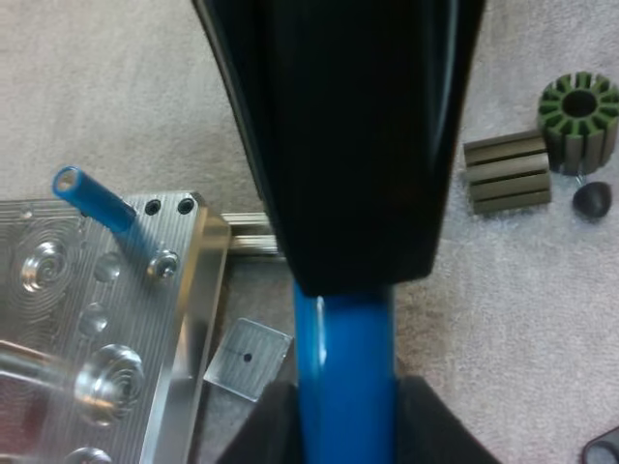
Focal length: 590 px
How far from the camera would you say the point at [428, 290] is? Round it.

Close to 13 in.

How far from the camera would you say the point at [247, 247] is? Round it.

Close to 14 in.

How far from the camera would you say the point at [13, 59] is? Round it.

Close to 21 in.

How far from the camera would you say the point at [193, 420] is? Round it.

Close to 13 in.

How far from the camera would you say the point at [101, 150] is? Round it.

Close to 18 in.

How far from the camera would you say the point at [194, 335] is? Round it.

Close to 13 in.

